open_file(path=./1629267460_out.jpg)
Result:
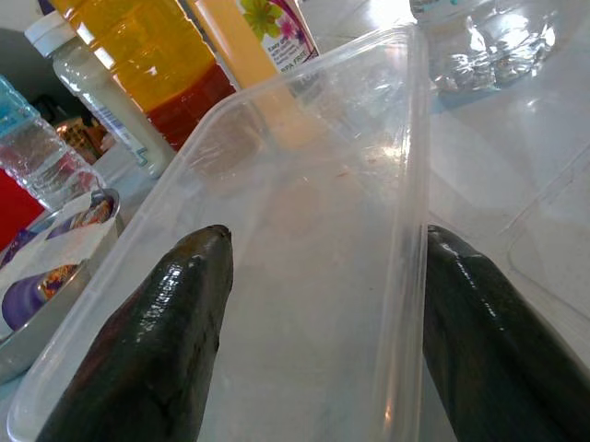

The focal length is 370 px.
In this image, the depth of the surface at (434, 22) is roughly 0.168 m.
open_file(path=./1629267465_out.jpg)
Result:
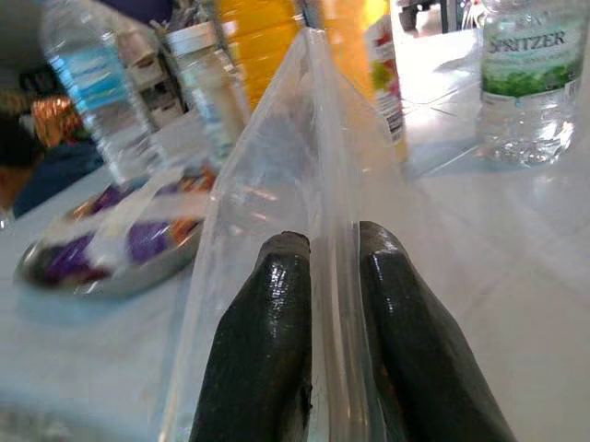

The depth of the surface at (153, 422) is 0.166 m.
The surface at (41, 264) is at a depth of 0.270 m.
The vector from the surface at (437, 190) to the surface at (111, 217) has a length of 0.236 m.
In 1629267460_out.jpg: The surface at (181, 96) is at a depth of 0.236 m.
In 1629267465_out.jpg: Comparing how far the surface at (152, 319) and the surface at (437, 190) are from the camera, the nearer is the surface at (152, 319).
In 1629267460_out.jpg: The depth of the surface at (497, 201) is 0.124 m.
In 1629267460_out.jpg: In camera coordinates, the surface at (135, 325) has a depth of 0.061 m.
